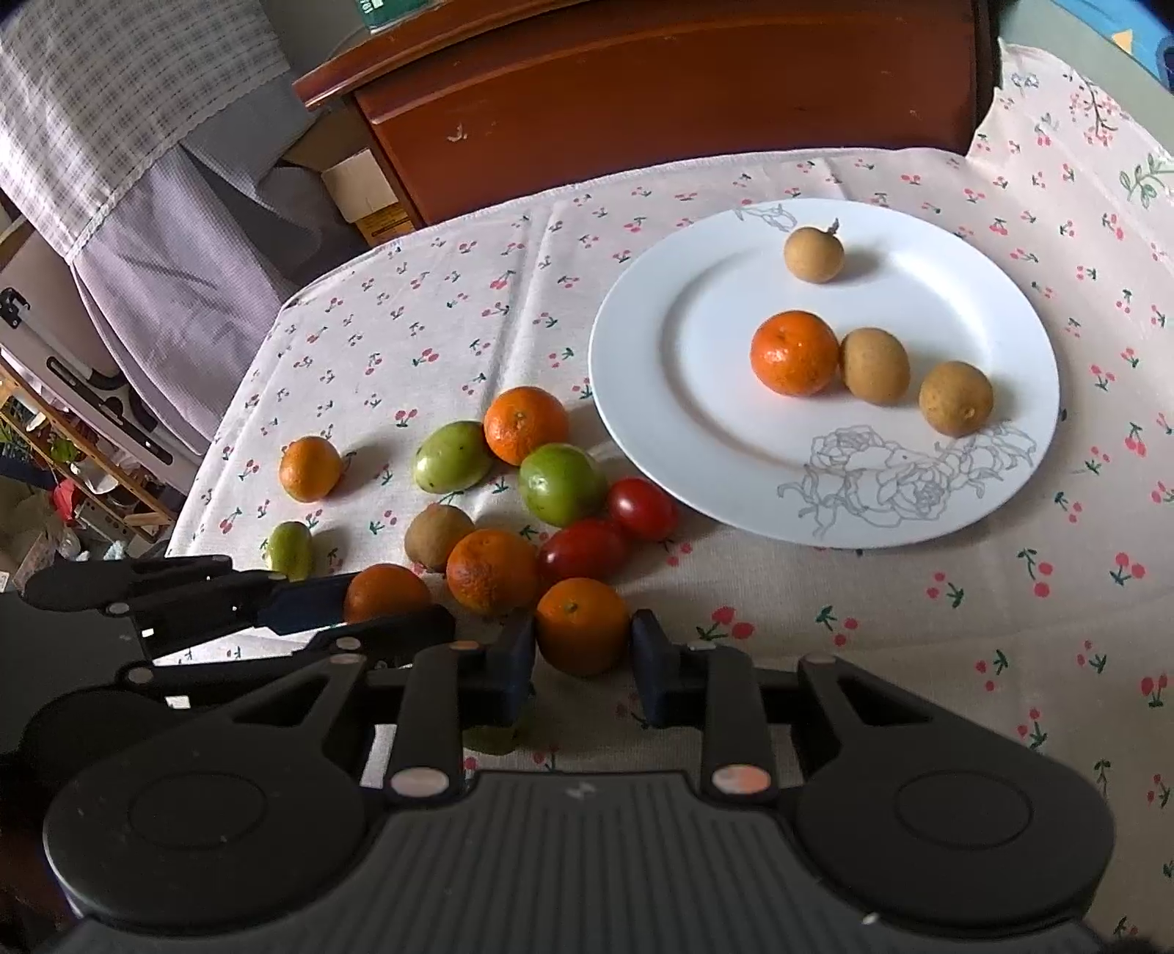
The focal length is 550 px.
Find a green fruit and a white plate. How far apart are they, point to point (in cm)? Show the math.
Green fruit: pixel (564, 485), depth ≈ 18.6 cm
White plate: pixel (829, 468), depth ≈ 17.5 cm
Offset across the image ≈ 9.2 cm
Depth offset = 18.6 − 17.5 = 1.1 cm
Straight-line distance = √(offset across the image² + depth offset²) = √(9.2² + 1.1²) = 9.3 cm
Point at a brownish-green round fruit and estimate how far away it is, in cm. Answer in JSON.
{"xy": [955, 398], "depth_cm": 15.1}
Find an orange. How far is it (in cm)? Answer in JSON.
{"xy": [792, 349], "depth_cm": 17.8}
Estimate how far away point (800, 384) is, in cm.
18.1
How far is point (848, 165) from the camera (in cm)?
27.4
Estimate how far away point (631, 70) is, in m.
0.267
